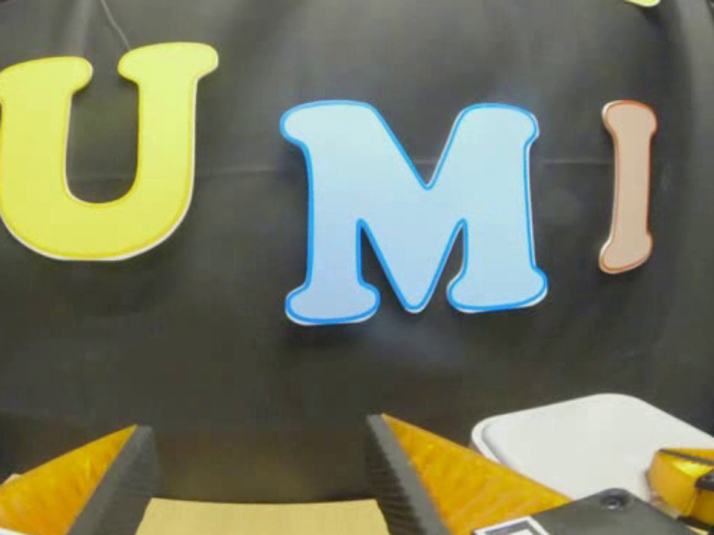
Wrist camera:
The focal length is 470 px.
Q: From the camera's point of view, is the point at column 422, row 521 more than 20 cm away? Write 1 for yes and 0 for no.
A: 0
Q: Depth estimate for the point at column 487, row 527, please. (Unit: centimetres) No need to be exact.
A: 8
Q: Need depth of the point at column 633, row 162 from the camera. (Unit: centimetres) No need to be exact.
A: 68
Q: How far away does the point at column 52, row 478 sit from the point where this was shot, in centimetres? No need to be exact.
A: 9
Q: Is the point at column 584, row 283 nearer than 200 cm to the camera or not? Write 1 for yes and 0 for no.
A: 1
